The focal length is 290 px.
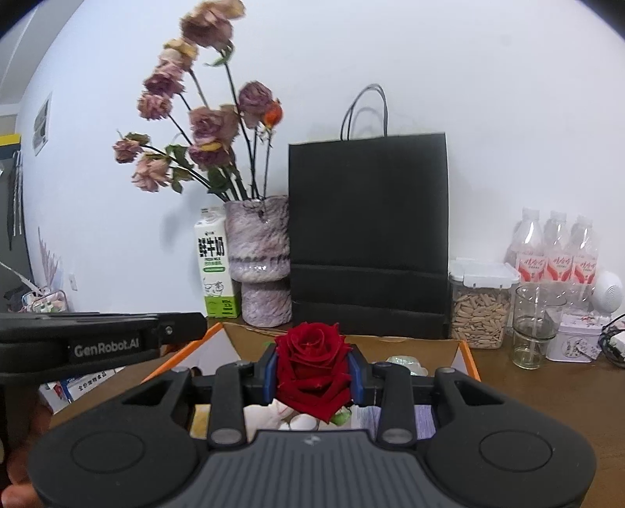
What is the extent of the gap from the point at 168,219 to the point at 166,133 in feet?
0.82

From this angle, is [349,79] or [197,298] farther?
[197,298]

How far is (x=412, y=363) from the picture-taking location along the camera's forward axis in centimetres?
29.9

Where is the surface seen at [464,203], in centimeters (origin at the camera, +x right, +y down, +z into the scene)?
(26.7, -13.9, 45.2)

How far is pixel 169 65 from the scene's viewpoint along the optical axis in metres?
0.31

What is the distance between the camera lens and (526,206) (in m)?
0.41

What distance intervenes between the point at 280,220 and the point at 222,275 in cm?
17.9

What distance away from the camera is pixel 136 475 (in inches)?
1.48

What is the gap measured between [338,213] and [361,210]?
0.04 meters

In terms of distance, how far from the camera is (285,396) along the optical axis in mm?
117

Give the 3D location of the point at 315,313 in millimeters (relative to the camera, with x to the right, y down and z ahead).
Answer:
(2, 54, 495)

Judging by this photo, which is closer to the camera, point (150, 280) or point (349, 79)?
point (349, 79)

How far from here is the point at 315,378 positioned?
0.388 ft

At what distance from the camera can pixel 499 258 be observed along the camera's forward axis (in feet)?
1.49

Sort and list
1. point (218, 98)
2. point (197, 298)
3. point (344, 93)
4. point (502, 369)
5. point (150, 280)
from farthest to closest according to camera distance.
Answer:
point (150, 280)
point (197, 298)
point (218, 98)
point (344, 93)
point (502, 369)

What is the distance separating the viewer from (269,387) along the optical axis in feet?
0.32

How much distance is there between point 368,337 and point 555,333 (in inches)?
11.75

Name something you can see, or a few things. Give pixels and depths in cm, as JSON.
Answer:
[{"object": "tall black paper bag", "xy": [369, 235], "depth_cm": 42.7}, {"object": "green-and-white milk carton", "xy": [215, 270], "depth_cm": 57.8}]
